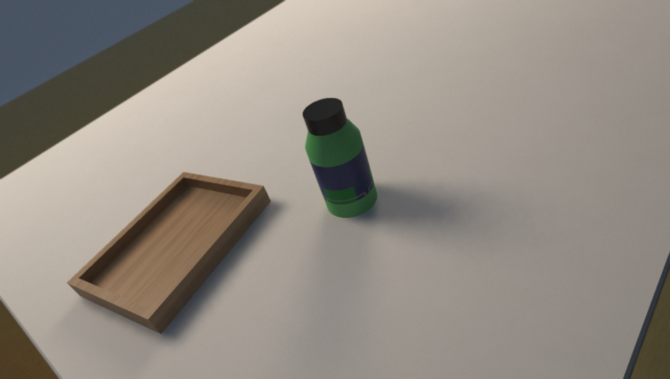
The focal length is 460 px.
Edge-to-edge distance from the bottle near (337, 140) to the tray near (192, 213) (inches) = 2.2
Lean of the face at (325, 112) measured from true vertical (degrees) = 90
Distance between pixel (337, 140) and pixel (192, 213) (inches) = 6.7
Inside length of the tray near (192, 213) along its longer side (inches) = 5.0
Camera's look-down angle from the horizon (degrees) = 38
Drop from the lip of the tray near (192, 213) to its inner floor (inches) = 0.5
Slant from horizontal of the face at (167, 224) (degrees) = 0
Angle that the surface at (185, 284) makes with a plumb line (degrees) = 1
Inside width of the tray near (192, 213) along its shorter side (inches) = 3.6
